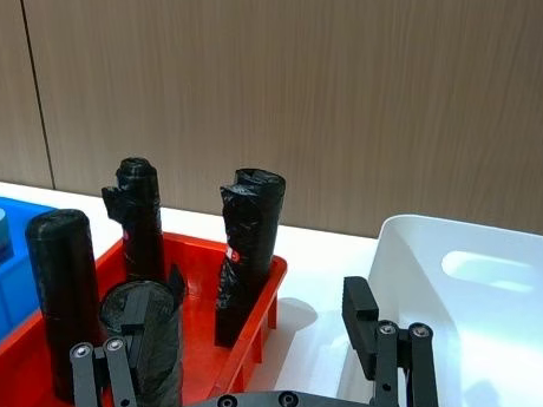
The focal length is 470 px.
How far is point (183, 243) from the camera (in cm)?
48.7
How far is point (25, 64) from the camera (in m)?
0.69
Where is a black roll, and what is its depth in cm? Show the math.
Pixel: (254, 198)
Endpoints: (224, 344), (256, 169)
Size in pixels = √((256 − 224)² + (344 − 169)²) = 178 px
Real size ≈ 16.4 cm
Distance = focal length × real size ÷ size in pixels = 470 × 16.4 ÷ 178 = 43.3 cm
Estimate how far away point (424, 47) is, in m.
0.52
